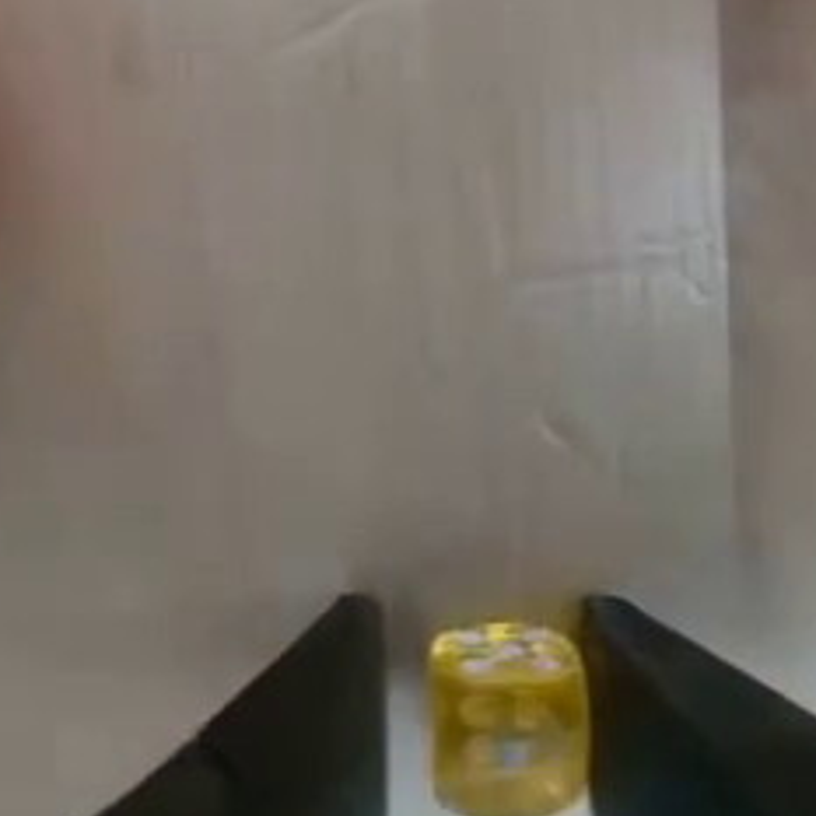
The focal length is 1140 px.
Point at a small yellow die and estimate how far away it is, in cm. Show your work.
Pixel: (506, 667)
Edge pixels: (432, 723), (586, 723)
Apparent size = 586 - 432 = 154 px
Real size: about 1.3 cm
Distance from the camera = focal length * real size / apparent size = 1140 * 1.3 / 154 = 9.6 cm
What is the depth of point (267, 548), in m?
0.10
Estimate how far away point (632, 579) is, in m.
0.10
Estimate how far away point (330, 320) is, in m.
0.10
